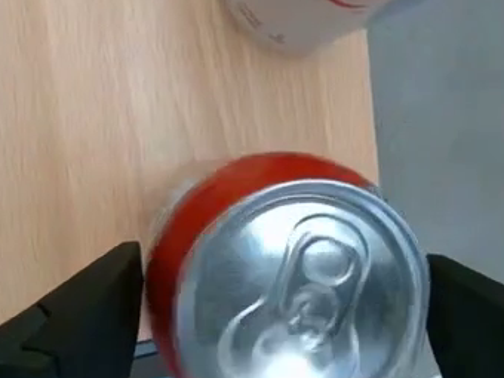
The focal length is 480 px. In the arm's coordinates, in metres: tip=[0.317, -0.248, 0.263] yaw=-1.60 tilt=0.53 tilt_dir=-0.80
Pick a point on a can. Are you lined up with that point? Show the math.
Can: pixel (288, 269)
Spot straight below the gripper: (291, 277)
Gap right in the image ~ -0.011 m
Gap up in the image ~ 0.006 m
Image right, in the arm's axes = (cos(yaw), sin(yaw)) = (cos(-1.60), sin(-1.60)) = (-0.029, -1.000)
Image up, in the arm's axes = (-sin(yaw), cos(yaw)) = (1.000, -0.029)
Move = gap right * image right + gap up * image up = -0.011 * (-0.029, -1.000) + 0.006 * (1.000, -0.029) = (0.006, 0.011) m
New position = tip + move = (0.317, -0.248) + (0.006, 0.011) = (0.323, -0.237) m
Length of the move = sqrt(0.006**2 + 0.011**2) = 0.013 m
Lined up (within 0.02 m)? 0.013 < 0.02, so yes
